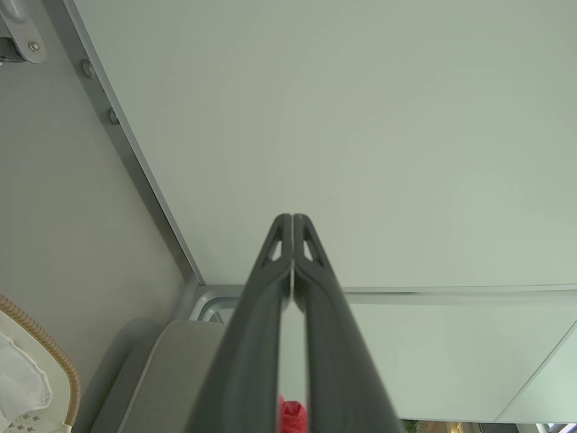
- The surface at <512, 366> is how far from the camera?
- approximately 954 mm
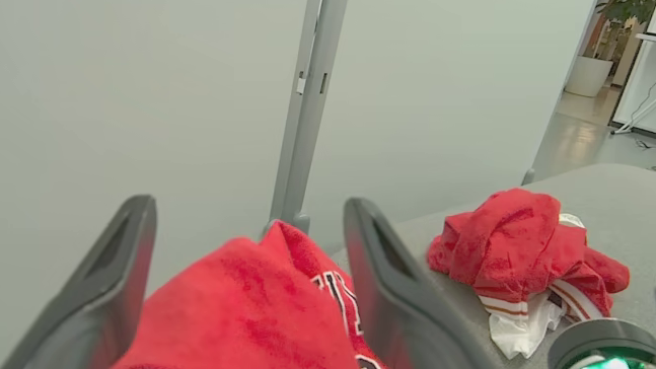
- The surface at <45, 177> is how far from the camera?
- approximately 538 mm
